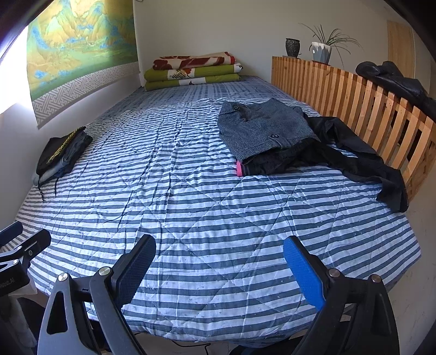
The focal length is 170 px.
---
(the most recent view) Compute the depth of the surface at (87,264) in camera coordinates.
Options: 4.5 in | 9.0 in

9.0 in

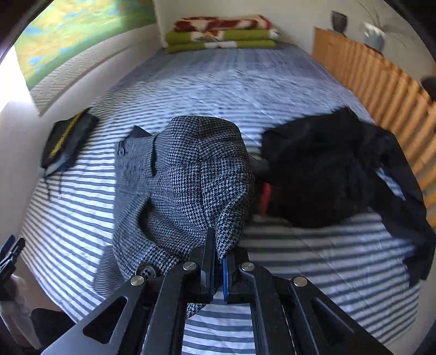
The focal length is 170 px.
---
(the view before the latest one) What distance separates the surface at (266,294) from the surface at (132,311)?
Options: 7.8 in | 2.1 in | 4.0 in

7.8 in

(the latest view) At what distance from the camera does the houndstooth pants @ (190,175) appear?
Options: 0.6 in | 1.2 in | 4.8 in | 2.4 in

4.8 in

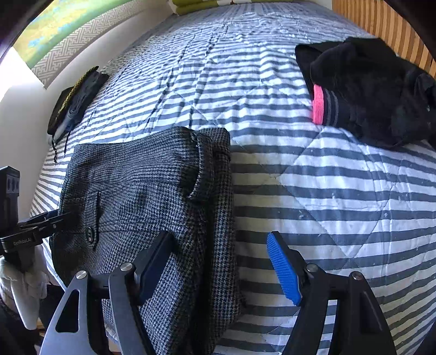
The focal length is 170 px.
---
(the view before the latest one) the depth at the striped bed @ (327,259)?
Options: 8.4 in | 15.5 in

8.4 in

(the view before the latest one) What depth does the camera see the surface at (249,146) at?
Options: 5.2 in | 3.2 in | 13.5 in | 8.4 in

13.5 in

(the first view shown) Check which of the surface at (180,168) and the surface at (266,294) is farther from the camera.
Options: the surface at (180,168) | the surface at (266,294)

the surface at (180,168)

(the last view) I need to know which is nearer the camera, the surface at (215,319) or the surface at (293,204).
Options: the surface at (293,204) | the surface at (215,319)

the surface at (215,319)

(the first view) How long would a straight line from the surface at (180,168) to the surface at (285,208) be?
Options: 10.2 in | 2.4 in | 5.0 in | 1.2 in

10.2 in

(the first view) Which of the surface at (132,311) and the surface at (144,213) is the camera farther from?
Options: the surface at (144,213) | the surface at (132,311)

the surface at (144,213)

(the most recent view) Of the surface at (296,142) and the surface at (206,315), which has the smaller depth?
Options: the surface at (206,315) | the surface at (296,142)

the surface at (206,315)

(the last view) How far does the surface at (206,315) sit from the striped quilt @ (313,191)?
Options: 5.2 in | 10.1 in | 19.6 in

5.2 in

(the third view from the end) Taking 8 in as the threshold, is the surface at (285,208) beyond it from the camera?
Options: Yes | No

Yes

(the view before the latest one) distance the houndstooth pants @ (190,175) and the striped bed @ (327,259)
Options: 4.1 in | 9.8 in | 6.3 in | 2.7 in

9.8 in

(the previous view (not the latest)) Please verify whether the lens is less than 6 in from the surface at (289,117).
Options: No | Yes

No

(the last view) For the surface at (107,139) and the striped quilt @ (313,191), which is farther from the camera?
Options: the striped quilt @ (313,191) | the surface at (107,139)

the surface at (107,139)

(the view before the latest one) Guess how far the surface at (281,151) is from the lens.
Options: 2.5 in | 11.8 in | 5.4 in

11.8 in

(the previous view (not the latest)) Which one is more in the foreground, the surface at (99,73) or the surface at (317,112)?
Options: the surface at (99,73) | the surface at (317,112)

the surface at (317,112)

